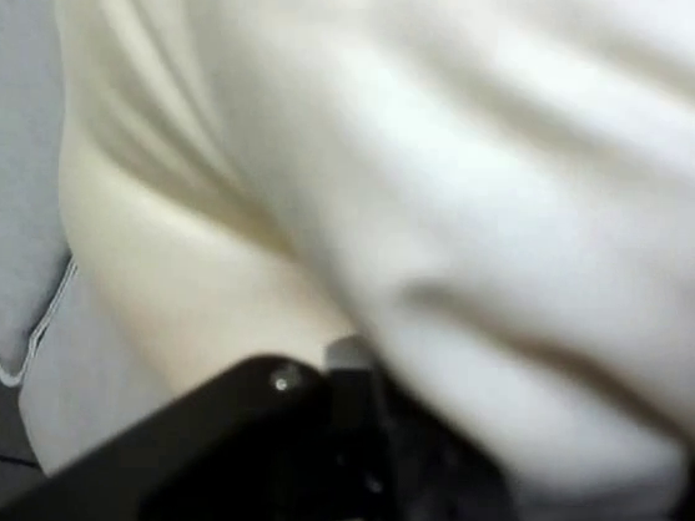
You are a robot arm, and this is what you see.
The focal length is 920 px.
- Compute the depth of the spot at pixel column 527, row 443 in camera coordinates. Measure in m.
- Maybe 0.10 m.
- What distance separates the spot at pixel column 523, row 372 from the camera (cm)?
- Close to 10 cm.
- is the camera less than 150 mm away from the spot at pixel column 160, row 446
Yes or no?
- yes
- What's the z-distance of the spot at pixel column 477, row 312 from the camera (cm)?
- The camera is 11 cm from the spot at pixel column 477, row 312.
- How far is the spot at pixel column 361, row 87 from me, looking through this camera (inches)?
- Its depth is about 4 in.
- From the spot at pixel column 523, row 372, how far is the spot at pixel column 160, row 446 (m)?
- It comes to 0.04 m.
